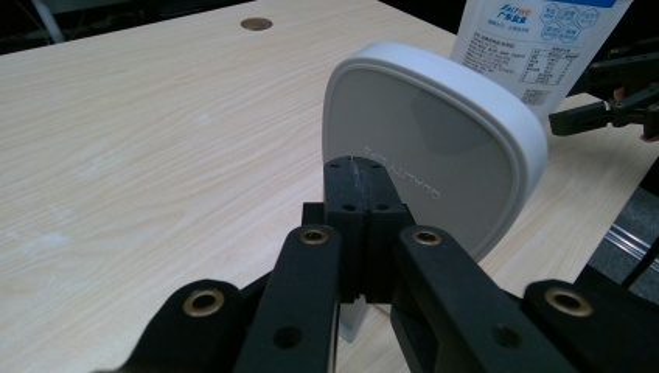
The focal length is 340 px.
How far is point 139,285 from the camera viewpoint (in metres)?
0.230

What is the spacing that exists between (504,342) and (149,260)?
9.80 inches

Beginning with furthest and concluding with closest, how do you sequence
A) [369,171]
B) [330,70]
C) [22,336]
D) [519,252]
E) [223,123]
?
[330,70]
[223,123]
[519,252]
[22,336]
[369,171]

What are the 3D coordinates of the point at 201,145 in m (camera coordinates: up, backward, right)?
(0.040, -0.328, -0.125)

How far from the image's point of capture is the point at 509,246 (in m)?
0.277

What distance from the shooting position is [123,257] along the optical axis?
24.3cm

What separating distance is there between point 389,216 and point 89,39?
53.9cm

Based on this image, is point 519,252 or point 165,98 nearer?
point 519,252

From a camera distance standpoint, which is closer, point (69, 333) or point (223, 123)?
point (69, 333)

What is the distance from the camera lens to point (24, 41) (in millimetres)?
1402

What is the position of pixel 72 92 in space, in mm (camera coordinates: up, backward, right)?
(104, -369, -284)

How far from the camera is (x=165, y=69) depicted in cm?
41.5

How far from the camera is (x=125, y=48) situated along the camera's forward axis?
440 millimetres

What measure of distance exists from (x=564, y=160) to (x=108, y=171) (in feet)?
1.482

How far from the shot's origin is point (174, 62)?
0.426 metres

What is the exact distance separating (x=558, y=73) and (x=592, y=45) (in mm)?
27

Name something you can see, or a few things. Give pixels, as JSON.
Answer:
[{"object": "lid", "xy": [443, 140]}]

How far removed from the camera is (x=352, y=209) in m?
0.088
